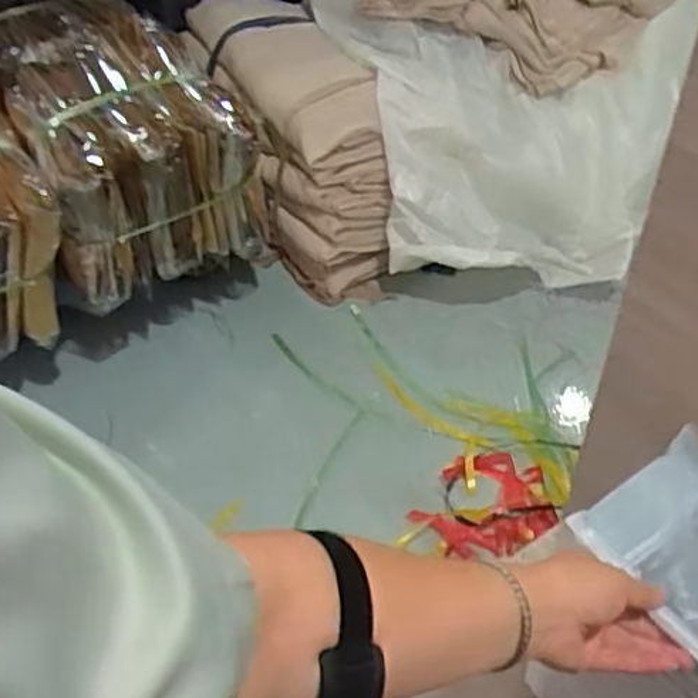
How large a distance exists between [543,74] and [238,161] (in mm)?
634

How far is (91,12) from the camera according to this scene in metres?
1.64

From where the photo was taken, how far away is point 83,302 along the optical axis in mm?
1429

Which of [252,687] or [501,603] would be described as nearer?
[252,687]

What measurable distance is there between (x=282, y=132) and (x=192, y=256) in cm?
30.3

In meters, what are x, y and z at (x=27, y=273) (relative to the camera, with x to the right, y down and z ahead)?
(-0.489, -0.115, 1.273)

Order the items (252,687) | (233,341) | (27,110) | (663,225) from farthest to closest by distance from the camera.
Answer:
(233,341)
(27,110)
(663,225)
(252,687)

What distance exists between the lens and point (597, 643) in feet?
1.83

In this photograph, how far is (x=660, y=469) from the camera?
64.8 cm

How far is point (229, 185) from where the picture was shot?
1406 mm

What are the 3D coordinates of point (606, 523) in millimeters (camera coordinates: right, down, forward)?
(179, 122, 600)

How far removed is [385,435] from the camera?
1401 mm

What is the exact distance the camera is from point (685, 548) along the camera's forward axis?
604 millimetres

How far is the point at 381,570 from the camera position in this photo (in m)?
0.45

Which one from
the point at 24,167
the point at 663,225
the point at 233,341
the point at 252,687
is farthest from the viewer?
the point at 233,341

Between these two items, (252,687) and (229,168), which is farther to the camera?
(229,168)

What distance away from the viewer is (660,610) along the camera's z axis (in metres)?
0.57

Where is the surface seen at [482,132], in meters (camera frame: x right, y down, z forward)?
(0.240, -0.389, 1.555)

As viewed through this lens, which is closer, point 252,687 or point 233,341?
point 252,687

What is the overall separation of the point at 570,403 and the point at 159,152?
0.78 meters

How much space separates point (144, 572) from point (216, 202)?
120.6cm

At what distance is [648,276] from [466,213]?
2.798 feet

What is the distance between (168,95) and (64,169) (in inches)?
8.39
